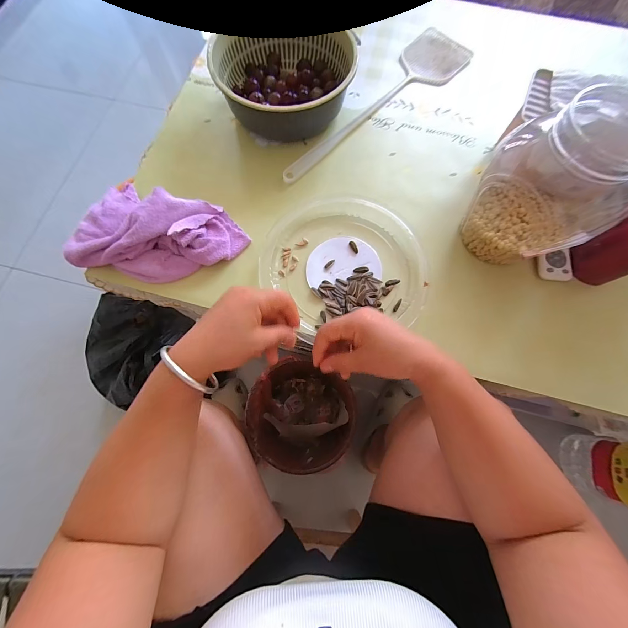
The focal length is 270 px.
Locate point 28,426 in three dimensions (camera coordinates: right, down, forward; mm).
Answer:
(-991, 392, 942)

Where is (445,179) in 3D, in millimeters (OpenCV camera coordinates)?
(214, -220, 443)

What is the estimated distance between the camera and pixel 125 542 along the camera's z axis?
0.246 meters

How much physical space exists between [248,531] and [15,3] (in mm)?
2551

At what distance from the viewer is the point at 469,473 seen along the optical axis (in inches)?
10.83

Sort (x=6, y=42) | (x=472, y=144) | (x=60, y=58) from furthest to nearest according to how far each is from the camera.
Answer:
(x=60, y=58), (x=6, y=42), (x=472, y=144)

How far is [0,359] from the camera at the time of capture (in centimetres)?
88.9

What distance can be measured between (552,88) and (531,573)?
1.796 ft

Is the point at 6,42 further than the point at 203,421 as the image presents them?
Yes

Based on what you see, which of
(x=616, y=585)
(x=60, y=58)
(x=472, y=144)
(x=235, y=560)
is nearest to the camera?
(x=616, y=585)

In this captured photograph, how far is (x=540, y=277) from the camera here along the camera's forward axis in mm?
392

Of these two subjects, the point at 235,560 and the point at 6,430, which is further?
the point at 6,430

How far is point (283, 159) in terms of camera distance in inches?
17.89

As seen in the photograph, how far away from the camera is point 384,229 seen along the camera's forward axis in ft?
1.377

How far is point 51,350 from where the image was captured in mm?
992

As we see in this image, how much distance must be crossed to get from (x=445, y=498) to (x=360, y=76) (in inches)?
27.02

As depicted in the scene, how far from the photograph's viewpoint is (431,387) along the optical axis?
27.0 cm

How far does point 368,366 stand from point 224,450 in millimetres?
228

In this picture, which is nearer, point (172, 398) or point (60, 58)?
point (172, 398)

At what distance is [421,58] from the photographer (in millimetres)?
518

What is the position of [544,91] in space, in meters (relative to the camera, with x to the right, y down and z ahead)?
(0.307, -0.297, 0.361)

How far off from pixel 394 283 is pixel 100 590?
1.391 ft

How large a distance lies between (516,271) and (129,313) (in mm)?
775
